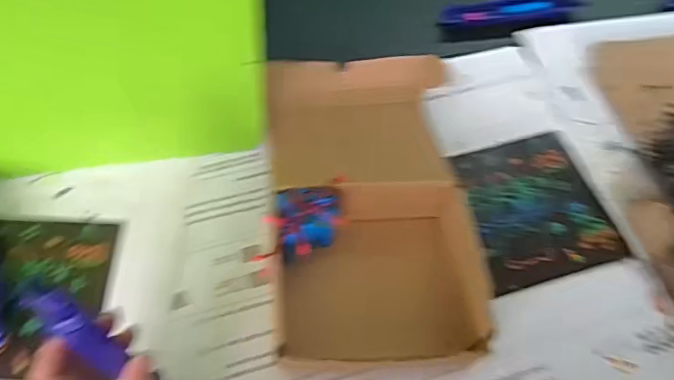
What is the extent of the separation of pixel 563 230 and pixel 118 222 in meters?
0.410

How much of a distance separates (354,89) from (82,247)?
30.9 centimetres

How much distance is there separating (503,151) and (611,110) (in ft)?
0.429

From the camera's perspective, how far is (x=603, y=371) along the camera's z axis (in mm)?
470

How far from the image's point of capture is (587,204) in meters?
0.556

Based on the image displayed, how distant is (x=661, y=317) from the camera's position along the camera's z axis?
1.633 ft

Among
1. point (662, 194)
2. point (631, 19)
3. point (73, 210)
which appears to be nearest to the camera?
point (73, 210)

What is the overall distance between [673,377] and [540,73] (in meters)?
0.314

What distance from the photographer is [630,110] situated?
2.007ft

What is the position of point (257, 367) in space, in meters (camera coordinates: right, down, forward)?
(-0.064, 0.141, 0.439)

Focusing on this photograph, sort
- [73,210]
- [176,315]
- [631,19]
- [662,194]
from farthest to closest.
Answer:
[631,19] > [662,194] > [73,210] > [176,315]

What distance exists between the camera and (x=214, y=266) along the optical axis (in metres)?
0.479

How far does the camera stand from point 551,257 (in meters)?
0.512

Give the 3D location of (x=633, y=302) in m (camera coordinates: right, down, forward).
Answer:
(0.252, 0.096, 0.502)

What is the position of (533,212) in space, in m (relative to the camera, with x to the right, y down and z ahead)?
(0.185, 0.021, 0.546)

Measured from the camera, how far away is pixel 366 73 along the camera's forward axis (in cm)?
57.9

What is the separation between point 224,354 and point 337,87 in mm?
290

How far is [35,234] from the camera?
0.476 m

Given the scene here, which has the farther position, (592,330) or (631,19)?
(631,19)

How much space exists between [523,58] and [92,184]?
0.473m

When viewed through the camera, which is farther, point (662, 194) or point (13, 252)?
point (662, 194)

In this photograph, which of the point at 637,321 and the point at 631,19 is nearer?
the point at 637,321

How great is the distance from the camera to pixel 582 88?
0.612 m
